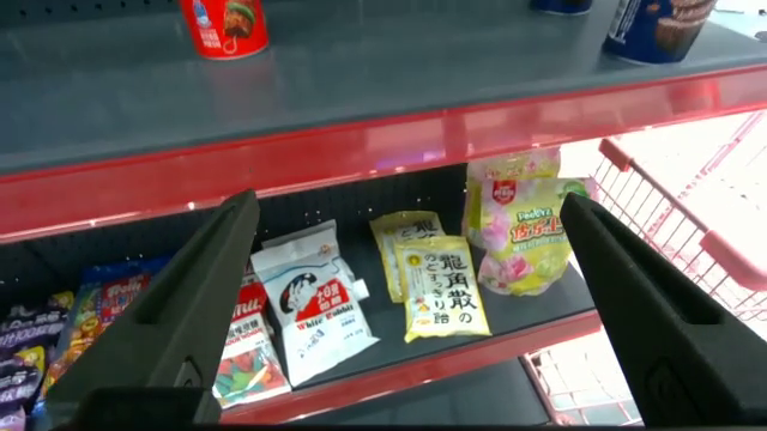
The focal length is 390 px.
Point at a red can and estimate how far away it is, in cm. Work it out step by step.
Location: (224, 22)
Edge pixels: (189, 29), (265, 29)
Apparent span = 265 - 189 = 76 px
Real span ≈ 6.4 cm
Distance from the camera = focal length * real span / apparent span = 390 * 6.4 / 76 = 32.8 cm
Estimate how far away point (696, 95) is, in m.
0.325
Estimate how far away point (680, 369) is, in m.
0.077
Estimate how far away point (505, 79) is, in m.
0.301
